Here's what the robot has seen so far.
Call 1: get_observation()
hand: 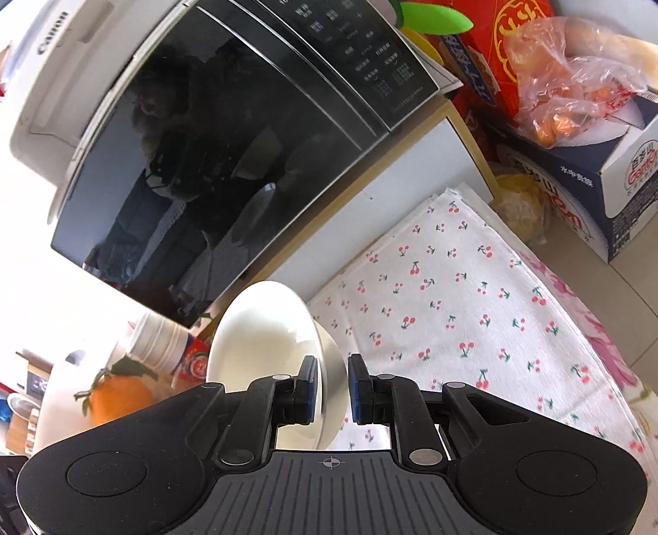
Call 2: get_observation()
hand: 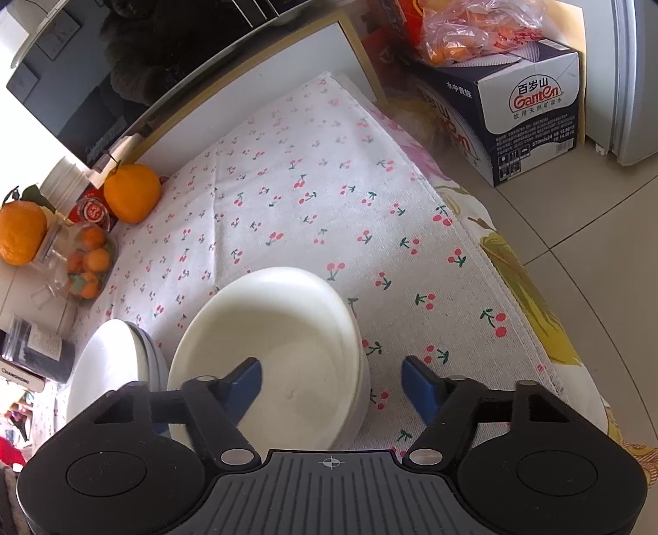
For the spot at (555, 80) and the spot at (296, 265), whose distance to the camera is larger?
The spot at (555, 80) is the farther one.

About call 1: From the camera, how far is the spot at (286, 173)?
Looks like 33.2 cm.

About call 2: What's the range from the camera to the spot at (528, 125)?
It's about 46.0 cm away.

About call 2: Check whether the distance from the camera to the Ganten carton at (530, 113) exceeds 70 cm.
Nope

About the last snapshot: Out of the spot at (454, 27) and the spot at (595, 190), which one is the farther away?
The spot at (595, 190) is the more distant one.

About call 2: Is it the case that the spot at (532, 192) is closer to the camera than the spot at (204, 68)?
Nope

